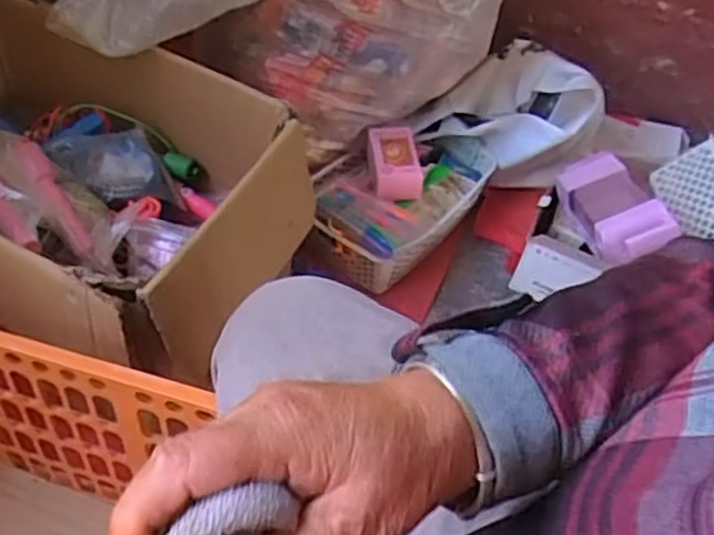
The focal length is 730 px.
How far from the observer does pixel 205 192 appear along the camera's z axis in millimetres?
1001

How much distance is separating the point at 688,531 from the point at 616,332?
4.04 inches

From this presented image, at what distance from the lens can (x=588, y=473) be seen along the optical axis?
0.957ft

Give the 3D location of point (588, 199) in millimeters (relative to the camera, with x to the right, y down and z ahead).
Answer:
(317, -96, 1038)

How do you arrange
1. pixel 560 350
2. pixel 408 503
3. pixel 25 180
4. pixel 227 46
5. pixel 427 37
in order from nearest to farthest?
1. pixel 408 503
2. pixel 560 350
3. pixel 25 180
4. pixel 427 37
5. pixel 227 46

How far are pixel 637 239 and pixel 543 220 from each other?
14.9 centimetres

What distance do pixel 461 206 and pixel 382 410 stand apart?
828mm

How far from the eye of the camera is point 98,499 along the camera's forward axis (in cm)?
81.6

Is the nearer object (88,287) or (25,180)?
(88,287)

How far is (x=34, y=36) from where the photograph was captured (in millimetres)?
1023

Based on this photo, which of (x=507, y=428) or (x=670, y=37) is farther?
(x=670, y=37)

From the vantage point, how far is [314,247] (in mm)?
1034

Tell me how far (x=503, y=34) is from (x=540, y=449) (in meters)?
1.077

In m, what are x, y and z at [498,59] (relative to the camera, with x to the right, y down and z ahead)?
(0.223, -0.331, 1.156)

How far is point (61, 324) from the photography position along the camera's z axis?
69.9cm

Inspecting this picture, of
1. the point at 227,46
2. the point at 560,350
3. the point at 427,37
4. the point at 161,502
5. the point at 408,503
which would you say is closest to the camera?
the point at 161,502

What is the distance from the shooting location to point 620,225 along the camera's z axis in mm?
925

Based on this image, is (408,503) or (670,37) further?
(670,37)

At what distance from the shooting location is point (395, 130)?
42.94 inches

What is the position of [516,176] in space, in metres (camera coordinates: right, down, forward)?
(0.251, -0.146, 1.177)

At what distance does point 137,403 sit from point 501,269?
657mm

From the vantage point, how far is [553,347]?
1.020ft

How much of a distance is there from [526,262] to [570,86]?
0.262m
